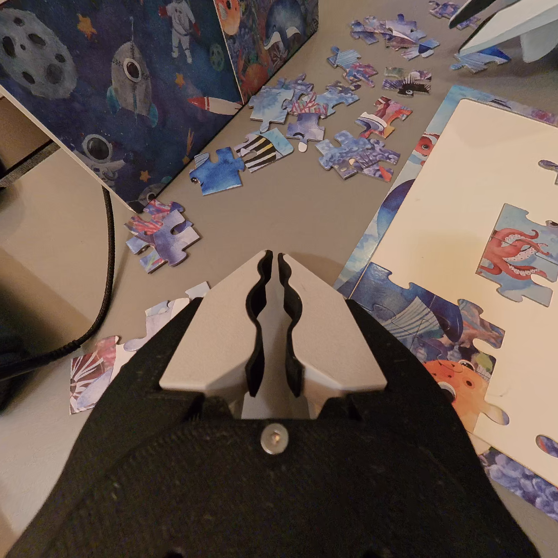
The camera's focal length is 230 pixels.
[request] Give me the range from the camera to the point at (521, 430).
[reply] Around 5.2 inches.
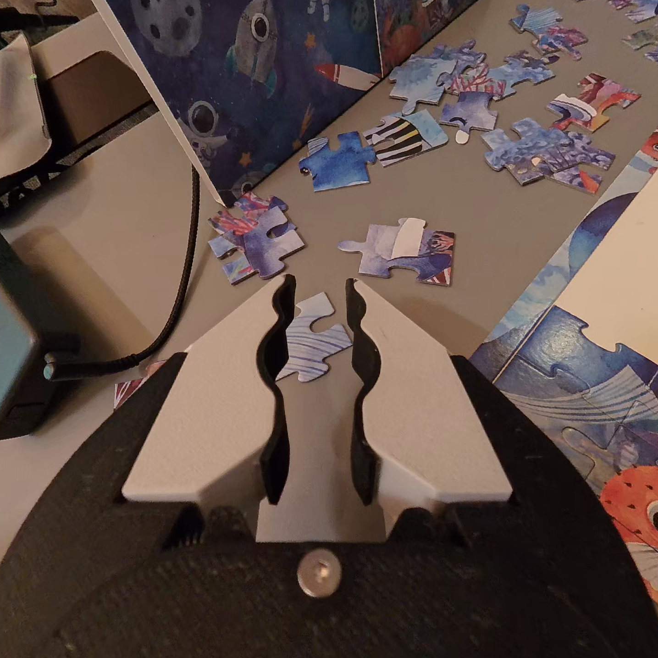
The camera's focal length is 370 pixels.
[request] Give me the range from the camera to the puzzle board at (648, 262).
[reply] Around 7.2 inches.
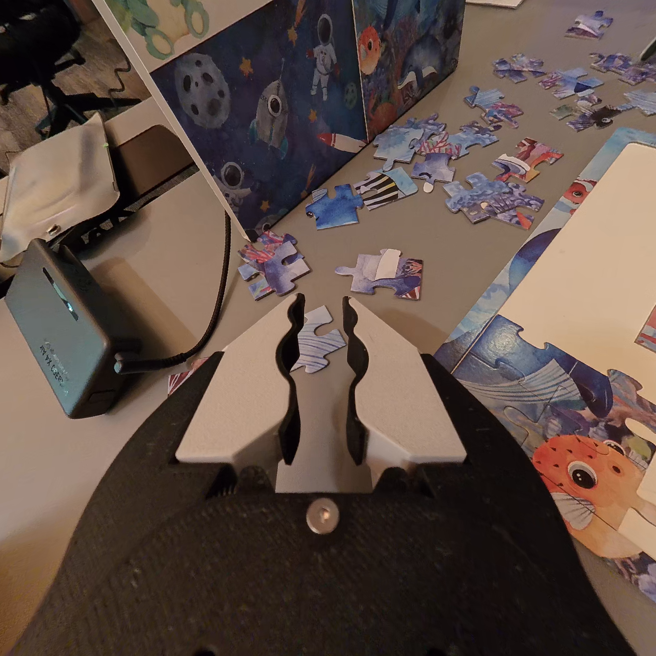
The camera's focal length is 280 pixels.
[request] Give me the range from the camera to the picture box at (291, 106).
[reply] Around 7.6 inches.
